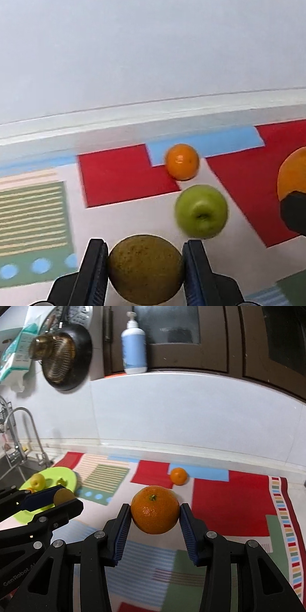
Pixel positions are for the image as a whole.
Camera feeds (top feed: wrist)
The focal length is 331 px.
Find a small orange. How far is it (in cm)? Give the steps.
Position in the image: (182, 161)
Edges: (182, 144), (182, 181)
Apparent size = 181 - 144 = 37 px
Actual size: about 4.2 cm
Depth = focal length * actual size / apparent size = 331 * 4.2 / 37 = 37.6 cm
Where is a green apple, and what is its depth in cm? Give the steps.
Position in the image: (201, 211)
Edges: (174, 212), (228, 212)
Apparent size = 228 - 174 = 54 px
Actual size: about 4.9 cm
Depth = focal length * actual size / apparent size = 331 * 4.9 / 54 = 30.0 cm
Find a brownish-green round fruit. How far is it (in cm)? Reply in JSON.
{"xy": [146, 269], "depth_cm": 10.4}
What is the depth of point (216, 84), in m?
0.42
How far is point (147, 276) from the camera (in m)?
0.10
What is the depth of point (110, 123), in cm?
40.4
